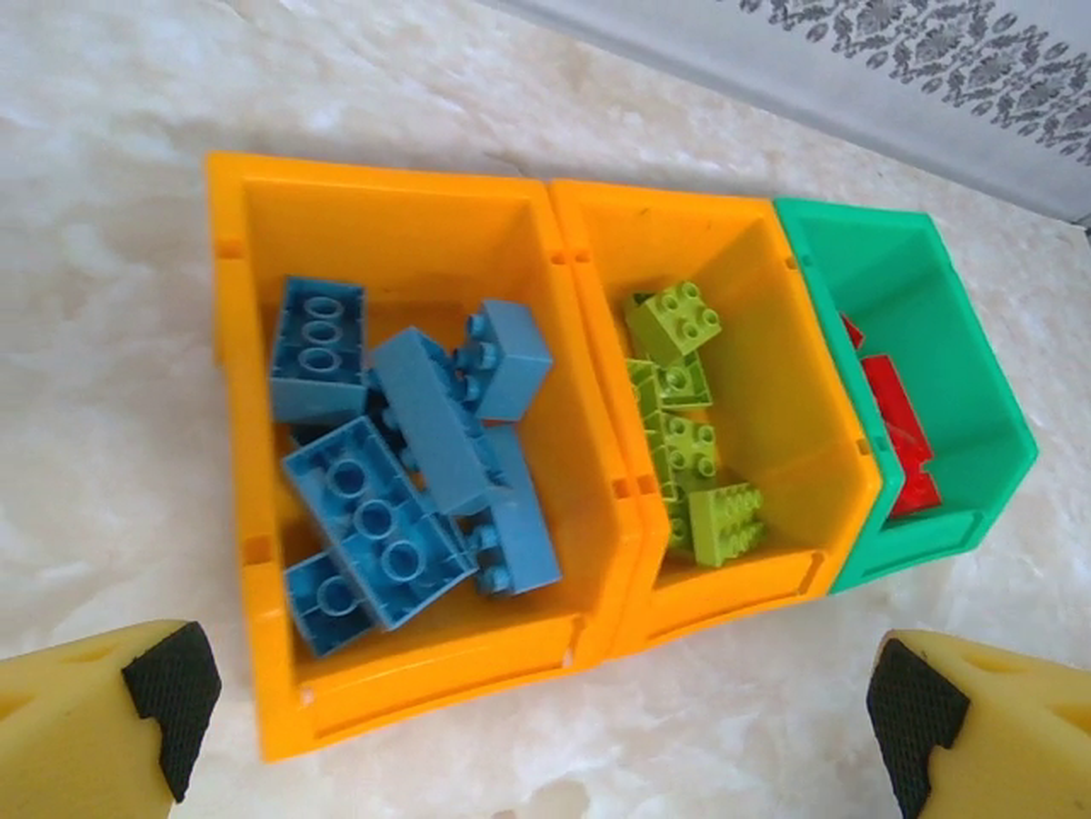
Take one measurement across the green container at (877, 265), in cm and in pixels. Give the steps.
Actual span ≈ 18.1 cm
Edge pixels: (889, 213), (940, 557)
Apparent span = sqrt((940 - 889)^2 + (557 - 213)^2) = 348 px
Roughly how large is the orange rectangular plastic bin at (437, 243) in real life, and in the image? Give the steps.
Actual span ≈ 18.0 cm
Edge pixels: (396, 170), (458, 699)
Apparent span = sqrt((458 - 396)^2 + (699 - 170)^2) = 533 px
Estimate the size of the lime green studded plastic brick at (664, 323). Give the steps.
Actual span ≈ 3.8 cm
Edge pixels: (635, 342), (702, 300)
Apparent span = sqrt((702 - 635)^2 + (342 - 300)^2) = 79 px
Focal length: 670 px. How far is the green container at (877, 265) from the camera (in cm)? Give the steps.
Distance from the camera = focal length * actual span / apparent span = 670 * 18.1 / 348 = 34.8 cm
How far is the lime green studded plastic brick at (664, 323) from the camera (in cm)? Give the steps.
Distance from the camera = focal length * actual span / apparent span = 670 * 3.8 / 79 = 32.2 cm
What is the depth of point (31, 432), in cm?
22.7
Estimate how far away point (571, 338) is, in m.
0.236
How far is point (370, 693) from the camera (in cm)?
20.6
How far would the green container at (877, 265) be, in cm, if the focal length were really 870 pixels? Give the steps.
Distance from the camera = focal length * actual span / apparent span = 870 * 18.1 / 348 = 45.3 cm
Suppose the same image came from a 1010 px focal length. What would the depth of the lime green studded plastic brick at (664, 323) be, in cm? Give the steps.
Distance from the camera = focal length * actual span / apparent span = 1010 * 3.8 / 79 = 48.6 cm
